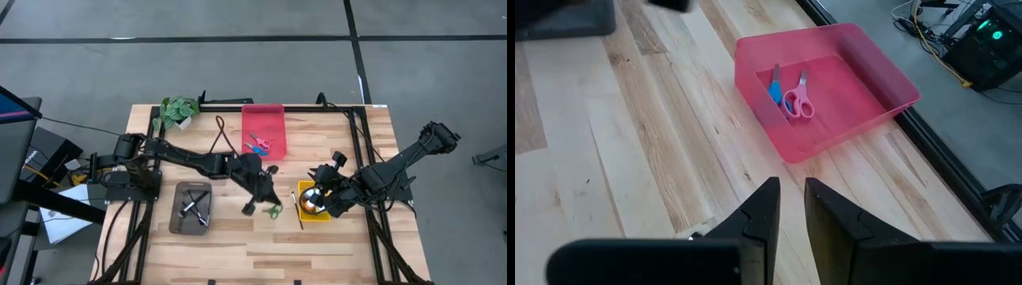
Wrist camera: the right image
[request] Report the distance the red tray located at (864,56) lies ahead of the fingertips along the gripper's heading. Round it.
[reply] I'd say 16 in.
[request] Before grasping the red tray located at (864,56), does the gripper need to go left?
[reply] no
